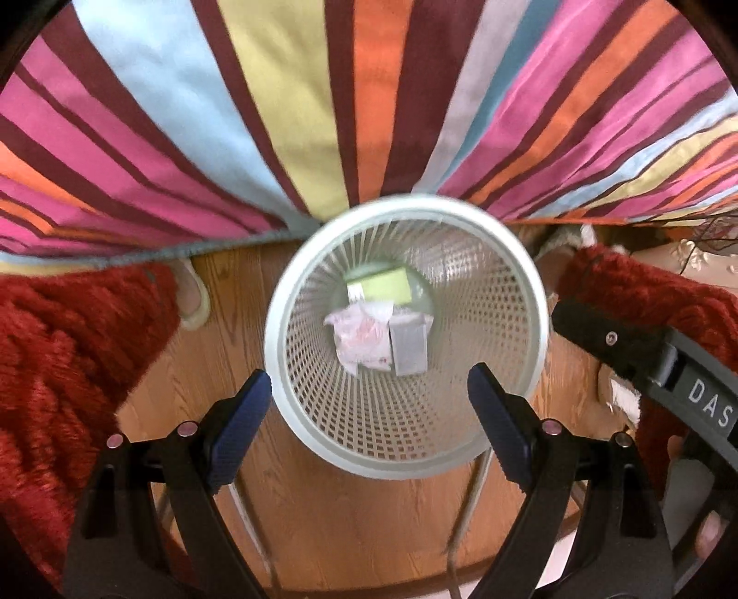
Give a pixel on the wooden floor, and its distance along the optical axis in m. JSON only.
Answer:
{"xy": [360, 520], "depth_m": 0.480}

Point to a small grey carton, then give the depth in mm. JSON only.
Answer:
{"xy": [408, 347], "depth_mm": 381}

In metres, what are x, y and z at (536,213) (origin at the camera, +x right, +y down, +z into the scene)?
(0.188, -0.096, 0.267)

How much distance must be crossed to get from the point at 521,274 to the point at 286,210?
20.7 centimetres

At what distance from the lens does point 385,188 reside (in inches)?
7.61

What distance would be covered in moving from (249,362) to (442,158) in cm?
42.2

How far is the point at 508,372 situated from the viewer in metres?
0.264

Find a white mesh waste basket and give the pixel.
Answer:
(501,285)

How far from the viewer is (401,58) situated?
0.071 m

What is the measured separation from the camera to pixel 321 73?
0.246ft

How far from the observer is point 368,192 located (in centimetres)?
19.9

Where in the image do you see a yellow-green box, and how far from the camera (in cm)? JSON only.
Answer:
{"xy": [385, 287], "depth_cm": 38.4}

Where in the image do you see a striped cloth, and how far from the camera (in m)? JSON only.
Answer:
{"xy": [323, 106], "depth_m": 0.093}

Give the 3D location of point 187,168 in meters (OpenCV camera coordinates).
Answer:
(-0.089, -0.065, 0.108)

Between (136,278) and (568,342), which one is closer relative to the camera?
(136,278)

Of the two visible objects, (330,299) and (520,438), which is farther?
(330,299)

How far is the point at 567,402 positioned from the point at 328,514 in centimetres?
58.7

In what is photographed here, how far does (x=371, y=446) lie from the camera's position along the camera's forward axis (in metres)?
0.258

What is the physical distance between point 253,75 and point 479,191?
195mm

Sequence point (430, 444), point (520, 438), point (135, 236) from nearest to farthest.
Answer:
1. point (520, 438)
2. point (135, 236)
3. point (430, 444)

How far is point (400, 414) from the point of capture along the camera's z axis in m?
0.320

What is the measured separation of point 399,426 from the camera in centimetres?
29.6
